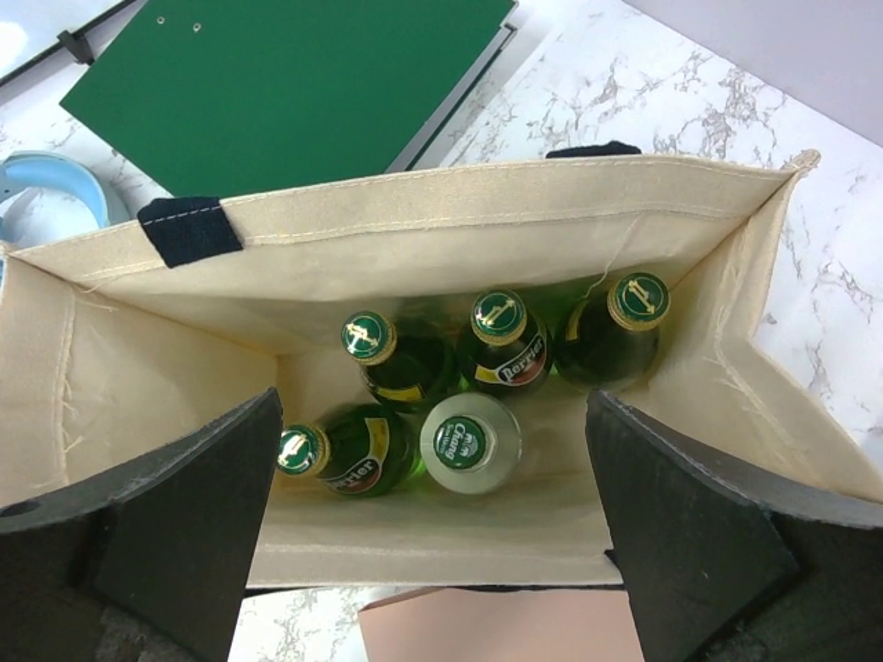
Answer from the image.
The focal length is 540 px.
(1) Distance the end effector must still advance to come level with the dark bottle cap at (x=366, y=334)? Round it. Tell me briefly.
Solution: I'd say 10 cm.
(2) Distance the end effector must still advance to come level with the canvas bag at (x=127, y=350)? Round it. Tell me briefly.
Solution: I'd say 9 cm.
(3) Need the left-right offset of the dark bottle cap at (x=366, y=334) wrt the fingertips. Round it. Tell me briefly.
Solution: Looks like 3 cm to the left.
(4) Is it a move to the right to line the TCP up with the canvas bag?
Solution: no
